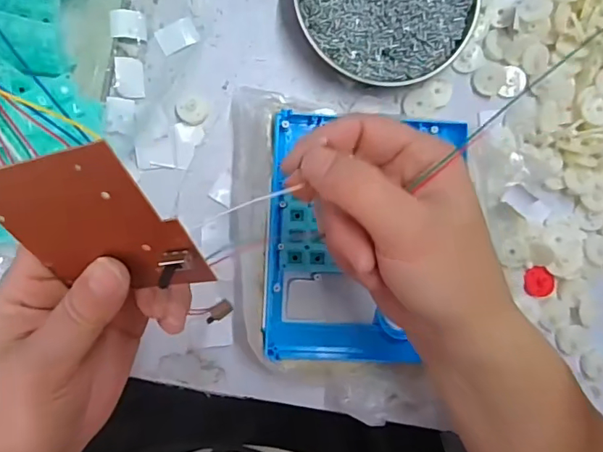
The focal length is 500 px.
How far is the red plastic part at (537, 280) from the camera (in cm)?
37.9
